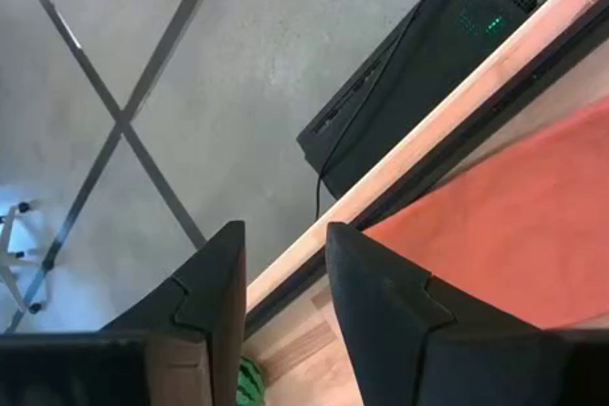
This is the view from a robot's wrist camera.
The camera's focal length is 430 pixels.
What is the remaining forward travel for the fingers to reach the orange cloth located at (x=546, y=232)? (in inches) -> Roughly 6.5 in.
How far apart sideways are the gripper tips and the orange cloth, and in what direction? (in inches) -> Probably 7.4 in to the right.
